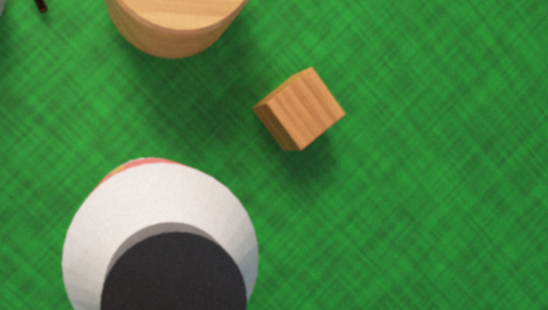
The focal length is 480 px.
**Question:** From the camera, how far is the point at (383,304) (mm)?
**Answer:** About 242 mm.

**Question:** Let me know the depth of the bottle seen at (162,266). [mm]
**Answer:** About 94 mm.

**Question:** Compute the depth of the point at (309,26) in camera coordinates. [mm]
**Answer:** About 228 mm.

